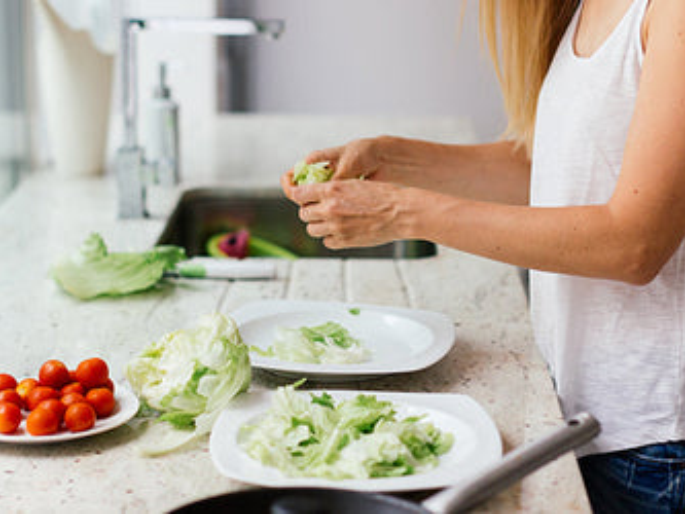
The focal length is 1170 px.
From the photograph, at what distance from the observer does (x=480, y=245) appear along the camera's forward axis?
1.14 metres

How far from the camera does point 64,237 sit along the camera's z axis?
1.96 metres

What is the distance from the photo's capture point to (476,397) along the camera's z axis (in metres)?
1.23

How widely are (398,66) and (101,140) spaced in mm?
1127

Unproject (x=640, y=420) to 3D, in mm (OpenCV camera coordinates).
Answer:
(302, 166, 1201)

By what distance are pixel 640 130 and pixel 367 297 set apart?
2.23ft

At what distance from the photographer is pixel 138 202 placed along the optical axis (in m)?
2.08

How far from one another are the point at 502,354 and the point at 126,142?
0.95 m

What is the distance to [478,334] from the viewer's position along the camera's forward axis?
4.81 ft

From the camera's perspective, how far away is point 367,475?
96 cm

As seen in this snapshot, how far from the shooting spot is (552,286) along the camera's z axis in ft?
4.21

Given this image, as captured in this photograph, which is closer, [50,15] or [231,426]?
[231,426]

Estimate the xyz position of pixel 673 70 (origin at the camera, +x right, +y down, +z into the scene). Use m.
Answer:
(0.28, -0.16, 1.02)

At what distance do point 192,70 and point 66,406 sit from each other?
2.18 m

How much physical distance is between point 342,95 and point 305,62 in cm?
14

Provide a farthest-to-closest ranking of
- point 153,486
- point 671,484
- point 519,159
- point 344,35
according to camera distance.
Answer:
point 344,35 → point 519,159 → point 671,484 → point 153,486

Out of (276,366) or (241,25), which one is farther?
(241,25)

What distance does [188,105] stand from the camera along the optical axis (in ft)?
10.4

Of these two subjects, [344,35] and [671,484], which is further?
[344,35]

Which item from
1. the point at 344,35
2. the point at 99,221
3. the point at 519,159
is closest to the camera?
the point at 519,159

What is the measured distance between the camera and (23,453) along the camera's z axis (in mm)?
1048

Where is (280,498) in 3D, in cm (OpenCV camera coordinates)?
(-5, 18, 86)

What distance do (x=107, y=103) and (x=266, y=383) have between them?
1342 millimetres
